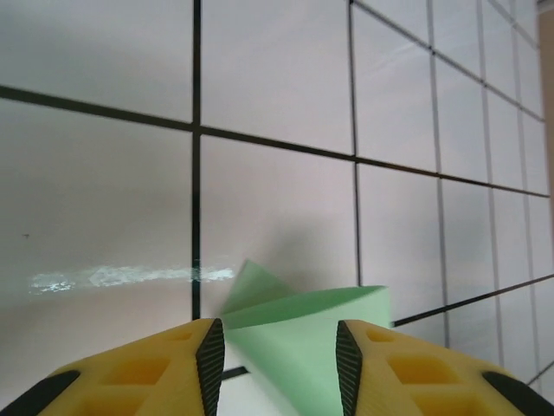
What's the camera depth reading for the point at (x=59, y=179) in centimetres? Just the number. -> 10.8
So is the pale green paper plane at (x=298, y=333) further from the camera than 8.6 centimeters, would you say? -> Yes.
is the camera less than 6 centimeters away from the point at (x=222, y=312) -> No.
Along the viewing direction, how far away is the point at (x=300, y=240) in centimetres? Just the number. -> 17.0
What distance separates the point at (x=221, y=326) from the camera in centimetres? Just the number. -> 9.5
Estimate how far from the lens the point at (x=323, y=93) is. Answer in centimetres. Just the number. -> 18.8
